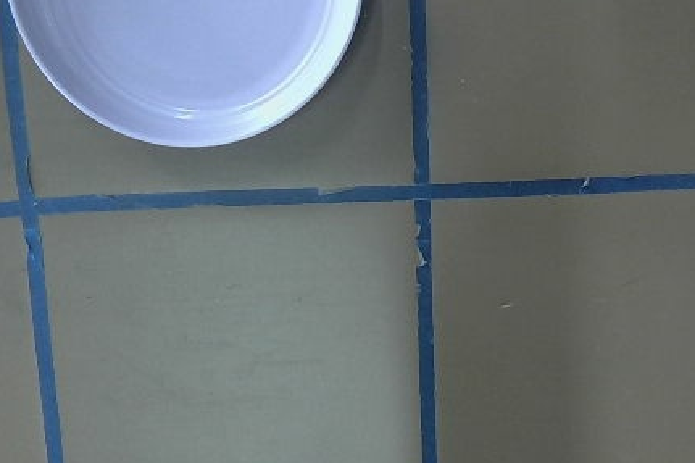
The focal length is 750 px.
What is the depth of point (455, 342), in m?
0.482
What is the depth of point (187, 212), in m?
0.465
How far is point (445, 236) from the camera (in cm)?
47.1
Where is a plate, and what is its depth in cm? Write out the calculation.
Pixel: (189, 12)
Edges: (13, 15), (357, 15)
Apparent size = 357 - 13 = 344 px
True size ~ 19.2 cm
Depth = focal length * true size / apparent size = 750 * 19.2 / 344 = 41.9 cm
